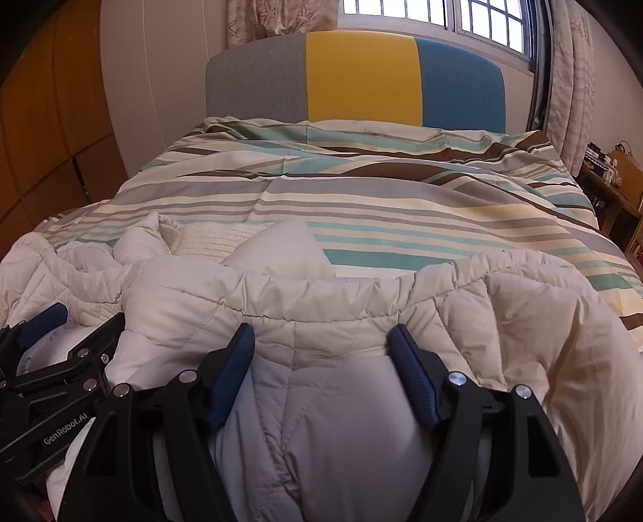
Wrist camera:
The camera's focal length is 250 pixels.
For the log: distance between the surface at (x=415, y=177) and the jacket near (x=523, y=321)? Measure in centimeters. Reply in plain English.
The segment joining the surface at (x=415, y=177) and the jacket near (x=523, y=321) has a length of 24.1 centimeters.
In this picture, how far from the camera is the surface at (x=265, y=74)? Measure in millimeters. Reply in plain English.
Looking through the camera, the surface at (x=265, y=74) is about 615 millimeters away.
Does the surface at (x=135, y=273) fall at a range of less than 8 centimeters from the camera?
no
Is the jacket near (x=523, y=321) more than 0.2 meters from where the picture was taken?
no
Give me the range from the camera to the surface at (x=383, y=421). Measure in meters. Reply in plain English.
The surface at (x=383, y=421) has a depth from the camera of 0.069 meters.
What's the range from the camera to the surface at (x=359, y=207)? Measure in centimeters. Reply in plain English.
The surface at (x=359, y=207) lies at roughly 24.0 centimeters from the camera.
